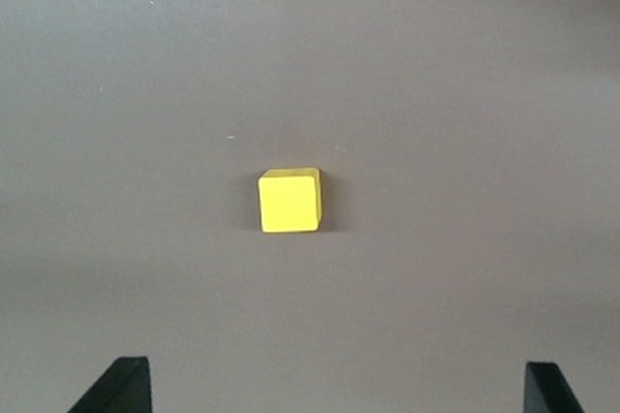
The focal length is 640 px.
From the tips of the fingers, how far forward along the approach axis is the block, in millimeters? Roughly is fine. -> 391 mm
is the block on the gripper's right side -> no
